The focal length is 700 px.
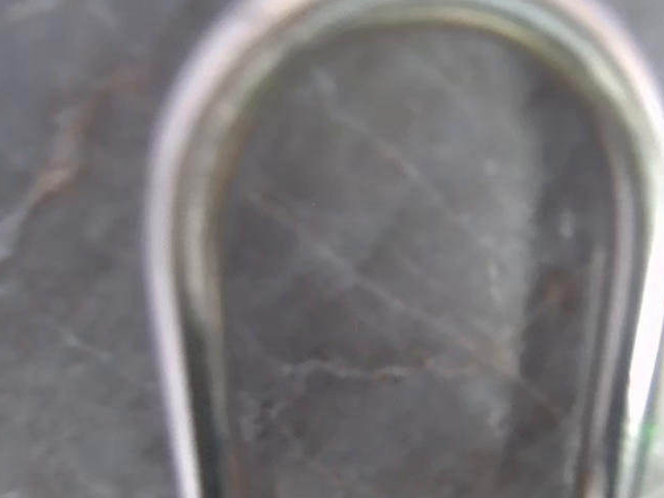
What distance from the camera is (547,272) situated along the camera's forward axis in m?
0.066

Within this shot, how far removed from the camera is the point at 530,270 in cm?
6.6

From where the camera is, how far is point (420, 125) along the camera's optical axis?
0.203 ft

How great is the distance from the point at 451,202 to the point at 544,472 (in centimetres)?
3.1

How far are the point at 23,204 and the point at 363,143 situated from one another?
0.030 m

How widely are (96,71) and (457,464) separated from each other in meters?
0.049

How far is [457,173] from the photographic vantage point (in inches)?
2.49

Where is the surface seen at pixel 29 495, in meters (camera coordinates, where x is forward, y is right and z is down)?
(0.074, -0.032, 0.025)

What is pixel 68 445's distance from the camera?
7.2 cm

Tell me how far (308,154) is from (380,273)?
0.012 m

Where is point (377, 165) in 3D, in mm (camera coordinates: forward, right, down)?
(63, 4, -7)

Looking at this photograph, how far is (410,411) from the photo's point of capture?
71 millimetres

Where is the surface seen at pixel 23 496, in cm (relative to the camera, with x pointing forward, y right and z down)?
(7.4, -3.2, 2.5)

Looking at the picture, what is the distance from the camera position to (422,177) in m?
0.063

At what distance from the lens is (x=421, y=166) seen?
0.063m

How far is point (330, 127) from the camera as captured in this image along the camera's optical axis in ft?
0.203

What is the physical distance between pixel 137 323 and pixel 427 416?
0.099ft

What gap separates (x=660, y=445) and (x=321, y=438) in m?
0.038
